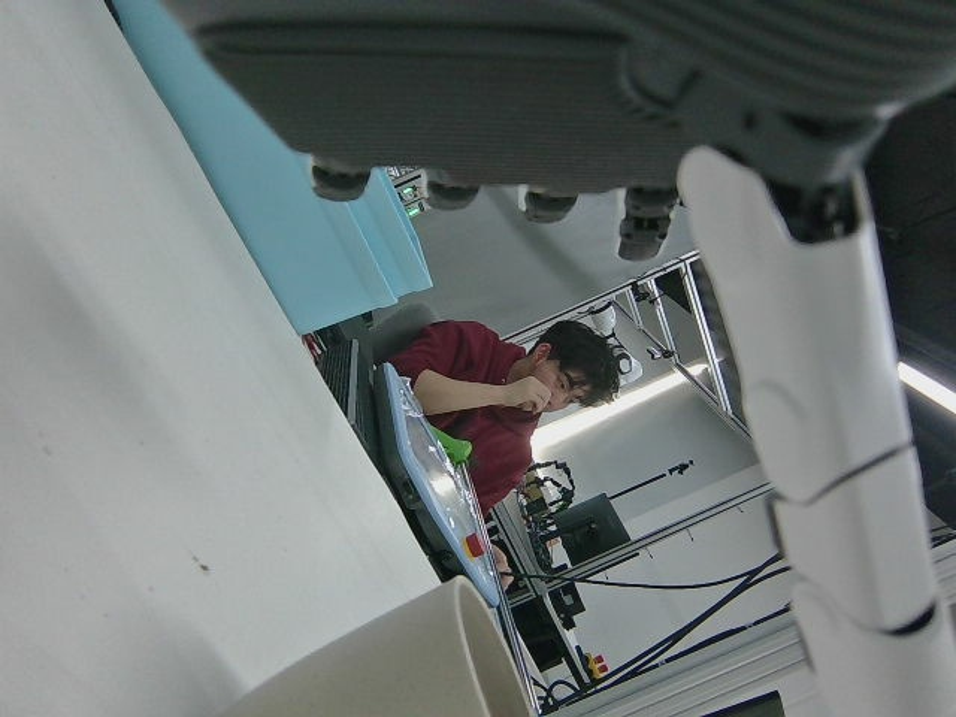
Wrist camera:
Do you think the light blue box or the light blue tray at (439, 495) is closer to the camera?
light blue box
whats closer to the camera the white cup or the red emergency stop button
white cup
